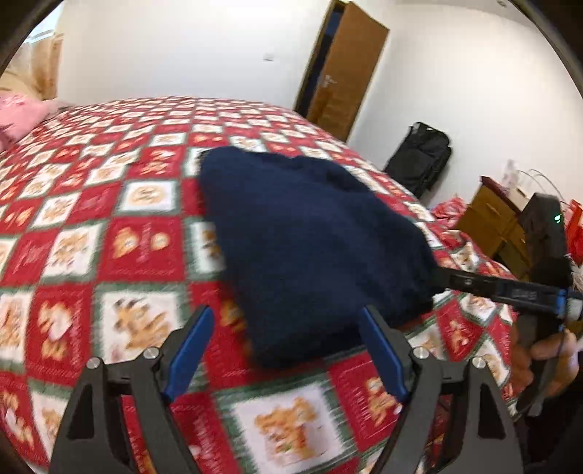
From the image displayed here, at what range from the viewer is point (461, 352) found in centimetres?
21.3

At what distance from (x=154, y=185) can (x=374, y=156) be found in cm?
258.4

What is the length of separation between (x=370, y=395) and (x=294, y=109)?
101.44 inches

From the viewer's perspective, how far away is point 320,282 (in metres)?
0.159

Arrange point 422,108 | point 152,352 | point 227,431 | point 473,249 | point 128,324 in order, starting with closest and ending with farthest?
point 152,352 → point 227,431 → point 128,324 → point 473,249 → point 422,108

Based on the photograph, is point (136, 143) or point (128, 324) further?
point (136, 143)

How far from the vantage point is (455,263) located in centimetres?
34.9

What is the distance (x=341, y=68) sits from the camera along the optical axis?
169.9 centimetres

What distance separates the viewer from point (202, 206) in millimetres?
269

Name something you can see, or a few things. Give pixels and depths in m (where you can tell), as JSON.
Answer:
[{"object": "folded navy sweater", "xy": [310, 248], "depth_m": 0.174}, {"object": "bed", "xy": [91, 226]}]

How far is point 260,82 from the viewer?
176.7 centimetres

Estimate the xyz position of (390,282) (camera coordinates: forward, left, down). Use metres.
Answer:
(0.191, -0.099, 0.032)

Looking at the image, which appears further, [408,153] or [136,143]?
[408,153]

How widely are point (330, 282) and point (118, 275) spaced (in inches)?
7.40

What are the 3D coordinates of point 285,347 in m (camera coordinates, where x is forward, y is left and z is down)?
(0.135, -0.001, 0.064)

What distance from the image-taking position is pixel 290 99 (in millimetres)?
2024

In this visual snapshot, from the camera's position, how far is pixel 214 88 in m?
1.614

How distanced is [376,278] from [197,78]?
7.221 feet
